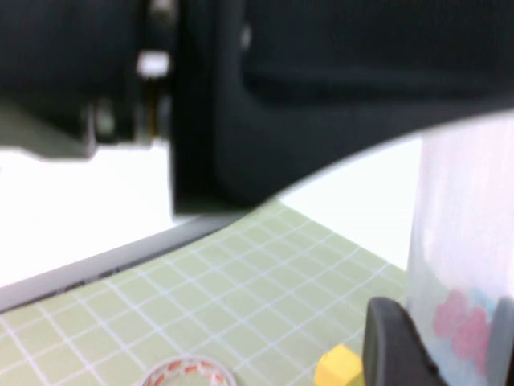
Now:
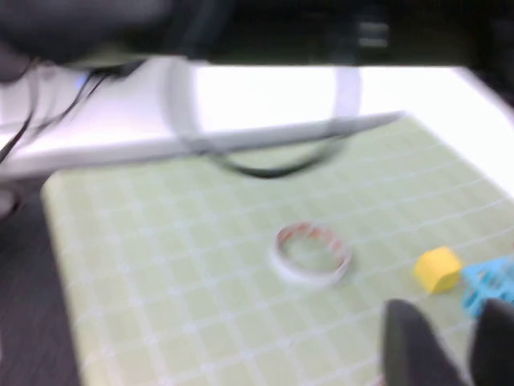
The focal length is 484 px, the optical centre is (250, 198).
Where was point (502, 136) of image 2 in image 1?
[365, 198]
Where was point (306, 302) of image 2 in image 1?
out of view
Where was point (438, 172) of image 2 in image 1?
[315, 251]
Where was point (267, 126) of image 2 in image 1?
[113, 247]
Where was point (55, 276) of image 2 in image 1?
out of view
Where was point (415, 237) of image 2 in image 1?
[308, 337]
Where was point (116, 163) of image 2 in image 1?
out of view
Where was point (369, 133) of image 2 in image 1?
[234, 225]
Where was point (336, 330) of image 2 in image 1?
out of view
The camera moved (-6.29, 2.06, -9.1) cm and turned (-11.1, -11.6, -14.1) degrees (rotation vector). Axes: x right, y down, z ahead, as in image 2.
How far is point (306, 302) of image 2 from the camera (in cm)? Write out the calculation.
In image 1: out of view, so can't triangulate
Estimated depth: about 49.6 cm
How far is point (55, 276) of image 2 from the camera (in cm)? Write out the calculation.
In image 1: out of view, so can't triangulate
Estimated depth: about 50.8 cm
